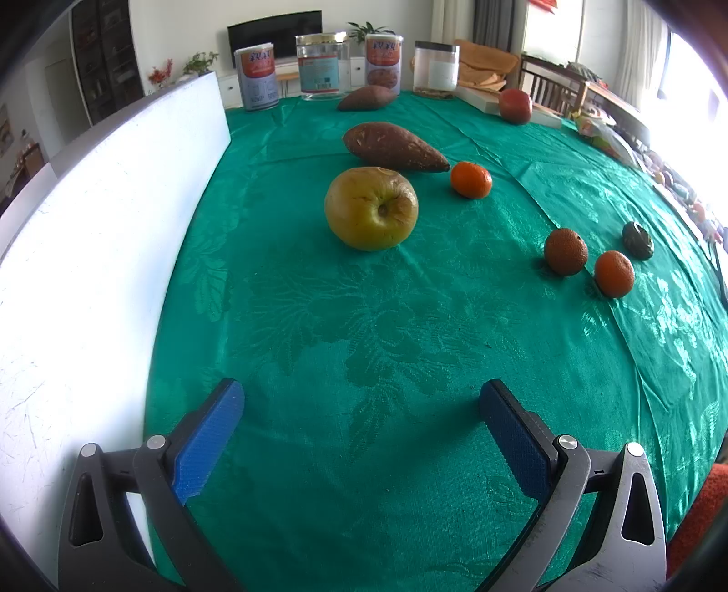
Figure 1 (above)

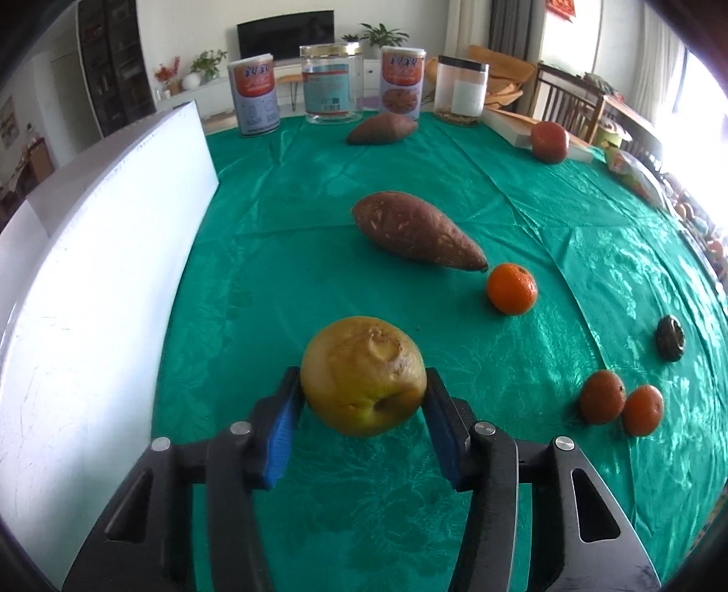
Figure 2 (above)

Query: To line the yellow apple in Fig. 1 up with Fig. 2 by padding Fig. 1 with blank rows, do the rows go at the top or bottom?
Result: Top.
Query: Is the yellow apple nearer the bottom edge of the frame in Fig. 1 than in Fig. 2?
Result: No.
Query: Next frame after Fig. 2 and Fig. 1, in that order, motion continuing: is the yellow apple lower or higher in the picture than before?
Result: Higher.
